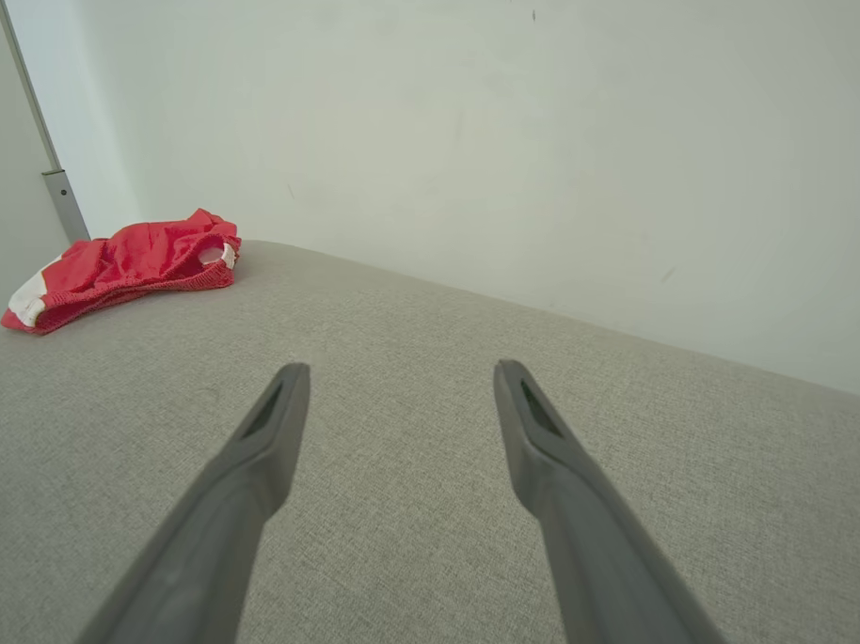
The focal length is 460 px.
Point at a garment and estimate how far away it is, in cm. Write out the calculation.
Location: (124, 266)
Edges: (9, 300), (240, 240)
Apparent size = sqrt((240 - 9)^2 + (300 - 240)^2) = 239 px
Actual size ≈ 22.5 cm
Distance = focal length * actual size / apparent size = 460 * 22.5 / 239 = 43.3 cm
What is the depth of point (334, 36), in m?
0.601
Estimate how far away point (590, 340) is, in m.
0.362
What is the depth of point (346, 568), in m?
0.199
